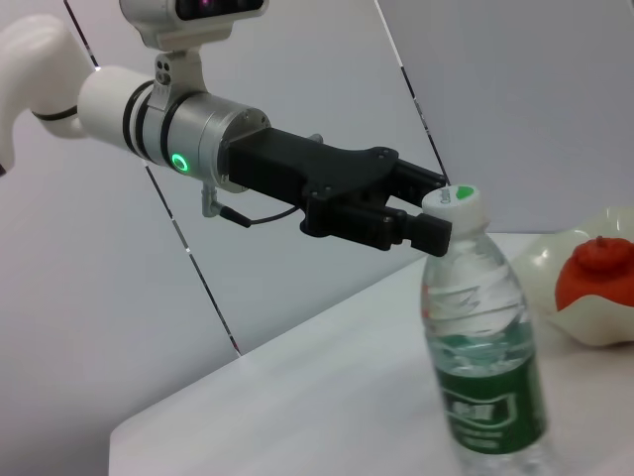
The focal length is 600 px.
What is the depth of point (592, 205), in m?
0.695
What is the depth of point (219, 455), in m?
0.569
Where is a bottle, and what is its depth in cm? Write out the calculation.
Position in the image: (487, 347)
Edges: (426, 345), (531, 324)
Apparent size = √((531 − 426)² + (345 − 324)²) = 107 px
True size ≈ 6.0 cm
Distance = focal length × true size ÷ apparent size = 600 × 6.0 ÷ 107 = 33.6 cm
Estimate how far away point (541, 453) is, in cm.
34.9
